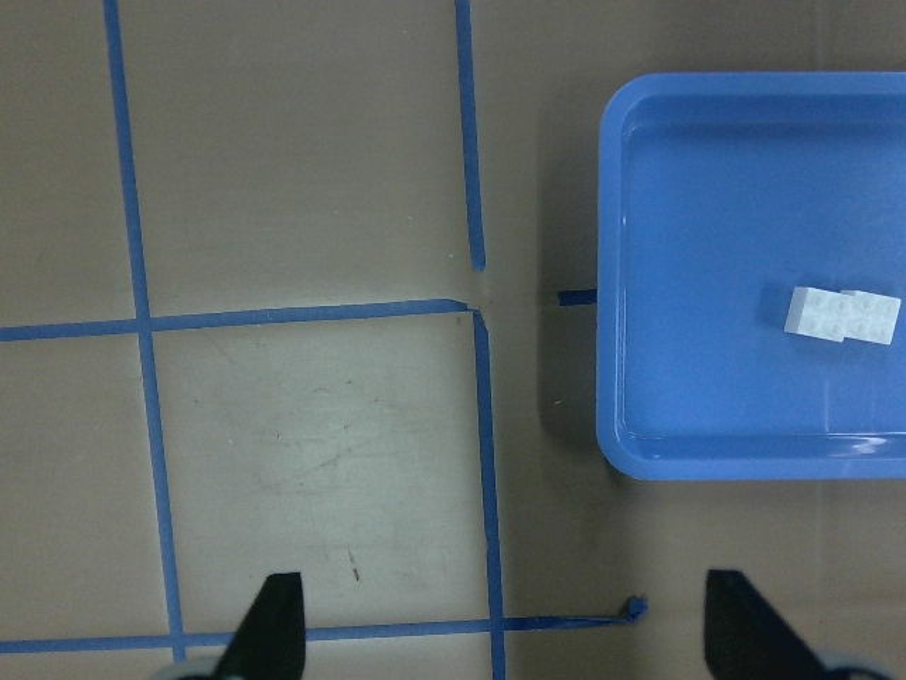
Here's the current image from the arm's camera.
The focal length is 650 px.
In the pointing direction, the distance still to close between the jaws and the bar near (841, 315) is 28.5 cm.
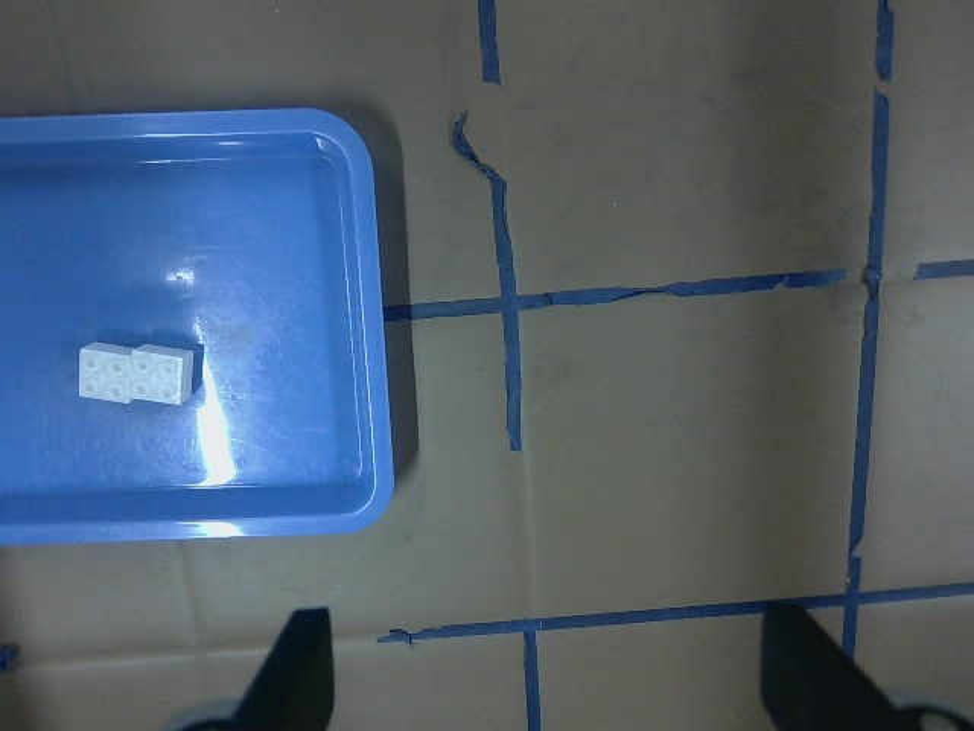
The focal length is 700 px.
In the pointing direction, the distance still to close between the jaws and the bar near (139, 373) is 28.8 cm.
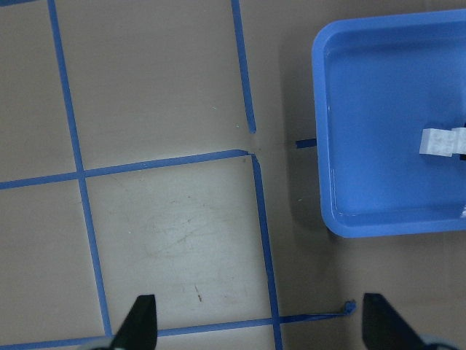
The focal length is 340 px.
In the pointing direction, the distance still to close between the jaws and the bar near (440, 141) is 26.7 cm.
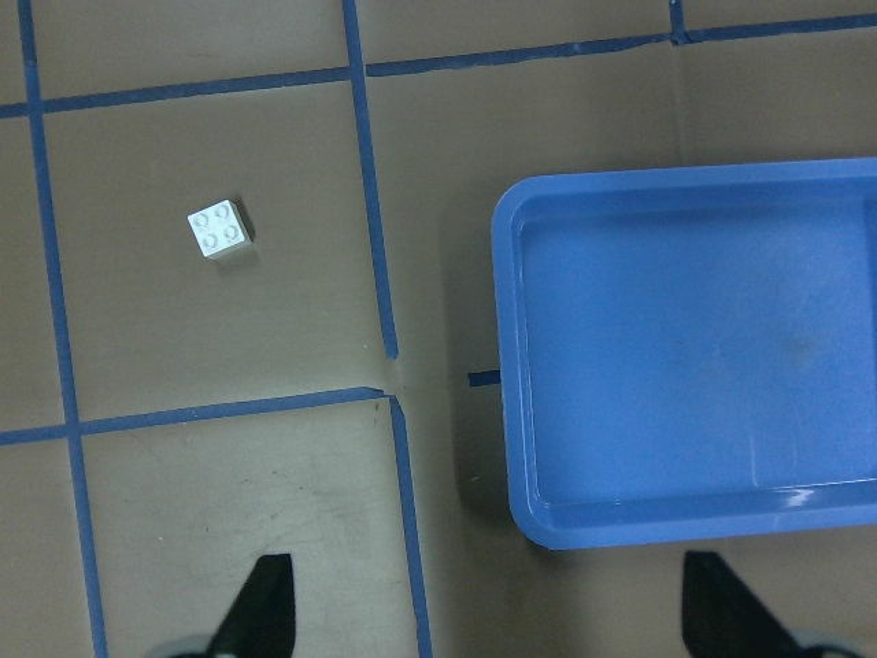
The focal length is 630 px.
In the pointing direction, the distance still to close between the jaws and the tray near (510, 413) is 28.7 cm.
